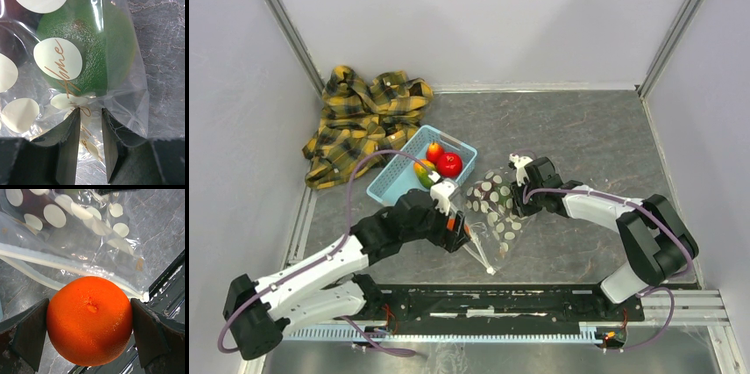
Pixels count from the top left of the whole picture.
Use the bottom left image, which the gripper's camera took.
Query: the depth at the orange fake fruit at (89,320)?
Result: Around 10.9 cm.
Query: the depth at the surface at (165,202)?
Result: Around 32.2 cm.
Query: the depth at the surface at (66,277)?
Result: Around 26.0 cm.
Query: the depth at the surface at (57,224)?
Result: Around 20.1 cm.
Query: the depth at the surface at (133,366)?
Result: Around 29.5 cm.
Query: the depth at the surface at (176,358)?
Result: Around 6.8 cm.
